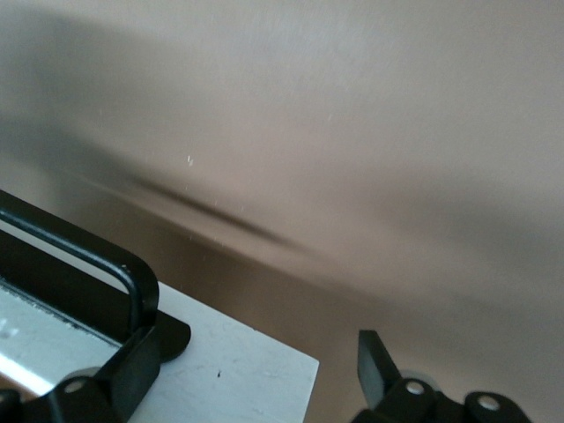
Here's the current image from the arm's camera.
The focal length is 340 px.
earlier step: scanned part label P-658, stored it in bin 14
Q: Less than 70 mm between the lens and the panel located at (x=239, y=371)? Write 1 for yes and 0 for no.
A: 0
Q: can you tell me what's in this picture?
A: a close-up of a shiny brownish-grey surface with blurry reflections, with a pale flat plate and a black bar-shaped handle at the lower left and a black bolted part at the lower right.
Q: Camera-to-point (x=274, y=22) range (mm)?
A: 246 mm
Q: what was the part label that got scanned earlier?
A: the part label scanned earlier was P-658.
Q: Need the closer of point (x=132, y=249) and point (x=253, y=186) to the camera.
A: Point (x=253, y=186)
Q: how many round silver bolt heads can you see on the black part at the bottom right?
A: two
Q: Which one is less deep in the scene, point (x=126, y=312) or point (x=434, y=207)?
A: Point (x=126, y=312)
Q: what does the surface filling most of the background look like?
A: a smooth, shiny brownish-grey surface
